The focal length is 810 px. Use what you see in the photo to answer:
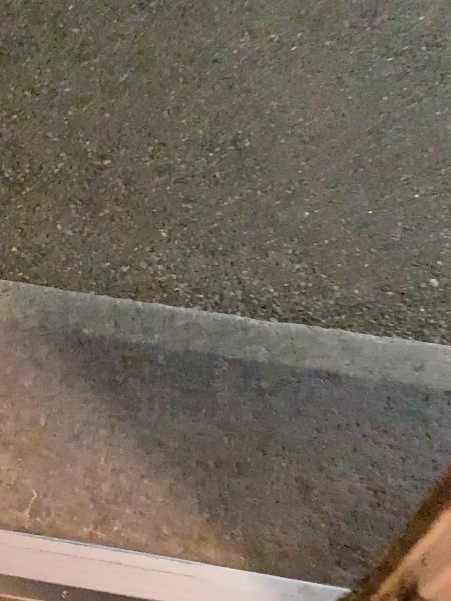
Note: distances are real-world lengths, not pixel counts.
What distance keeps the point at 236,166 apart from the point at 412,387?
0.73 m

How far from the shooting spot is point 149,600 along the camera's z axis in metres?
1.16

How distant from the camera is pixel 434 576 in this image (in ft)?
2.69

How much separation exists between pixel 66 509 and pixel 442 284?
95 cm

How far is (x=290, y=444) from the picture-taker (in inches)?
53.2

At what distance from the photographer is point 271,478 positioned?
131cm

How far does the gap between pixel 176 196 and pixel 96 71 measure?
0.47 m

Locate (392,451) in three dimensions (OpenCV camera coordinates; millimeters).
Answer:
(277, 250, 1353)

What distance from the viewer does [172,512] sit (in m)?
1.26

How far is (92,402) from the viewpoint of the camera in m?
1.37

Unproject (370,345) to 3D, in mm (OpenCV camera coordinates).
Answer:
(264, 82, 1494)

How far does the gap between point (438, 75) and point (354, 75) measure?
23cm

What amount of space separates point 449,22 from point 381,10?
20 centimetres

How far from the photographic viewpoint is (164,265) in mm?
1711

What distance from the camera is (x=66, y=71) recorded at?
6.71ft

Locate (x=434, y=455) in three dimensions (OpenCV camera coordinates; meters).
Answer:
(0.34, 0.26, 1.35)

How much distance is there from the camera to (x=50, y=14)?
217 cm

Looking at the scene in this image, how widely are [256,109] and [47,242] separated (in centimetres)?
66
